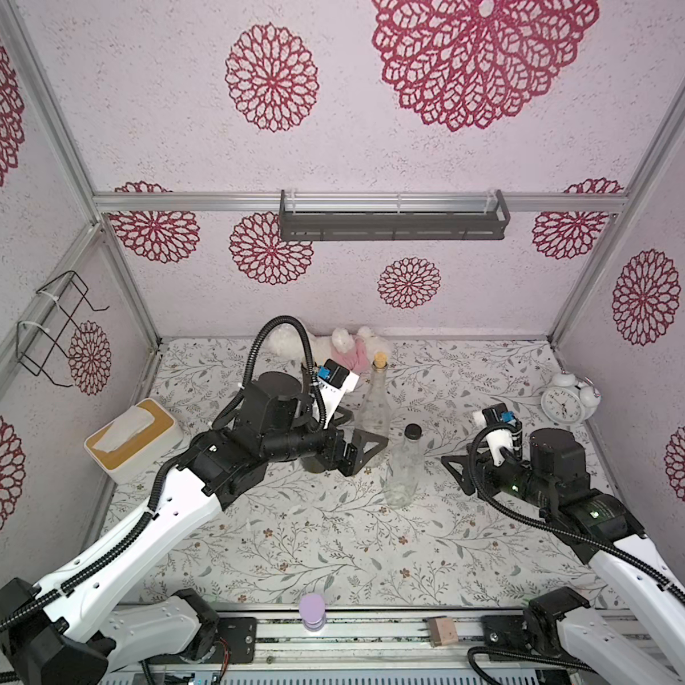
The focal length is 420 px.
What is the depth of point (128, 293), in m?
1.115
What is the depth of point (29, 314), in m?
0.761
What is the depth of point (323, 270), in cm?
110.8
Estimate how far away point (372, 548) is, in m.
0.861
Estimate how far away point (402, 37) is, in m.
0.734
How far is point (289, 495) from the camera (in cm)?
93.5
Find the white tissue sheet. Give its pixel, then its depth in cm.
(130, 422), 98.9 cm
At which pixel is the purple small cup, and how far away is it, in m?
(313, 606), 0.706 m
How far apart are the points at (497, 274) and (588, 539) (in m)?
0.788
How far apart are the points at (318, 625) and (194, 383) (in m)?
0.668
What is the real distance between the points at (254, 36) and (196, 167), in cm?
26.9
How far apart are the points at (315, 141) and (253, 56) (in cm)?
17.5
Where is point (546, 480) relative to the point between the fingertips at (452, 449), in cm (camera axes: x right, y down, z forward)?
7.8, 1.2, -18.3
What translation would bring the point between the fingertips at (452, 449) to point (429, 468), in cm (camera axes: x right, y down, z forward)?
0.4, 7.9, 20.9
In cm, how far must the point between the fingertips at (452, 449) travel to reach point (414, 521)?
22.7
